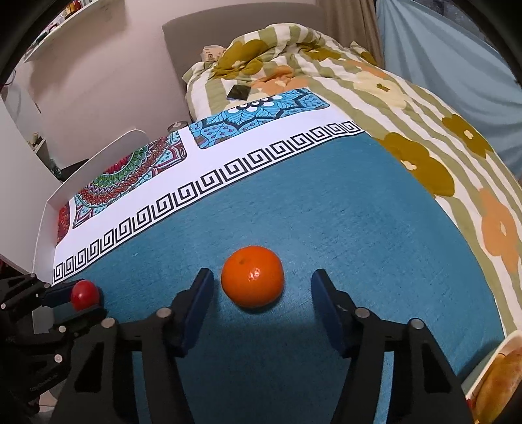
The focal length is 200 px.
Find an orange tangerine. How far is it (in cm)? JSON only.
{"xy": [252, 277], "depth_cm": 10.0}
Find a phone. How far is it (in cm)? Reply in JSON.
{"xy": [239, 92], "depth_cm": 65.1}
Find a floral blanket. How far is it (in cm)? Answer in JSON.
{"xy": [407, 114], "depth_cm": 51.0}
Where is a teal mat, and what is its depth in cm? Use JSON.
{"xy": [342, 228], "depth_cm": 14.0}
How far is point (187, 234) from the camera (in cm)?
15.2
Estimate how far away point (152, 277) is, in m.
0.137
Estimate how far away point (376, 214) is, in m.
0.142
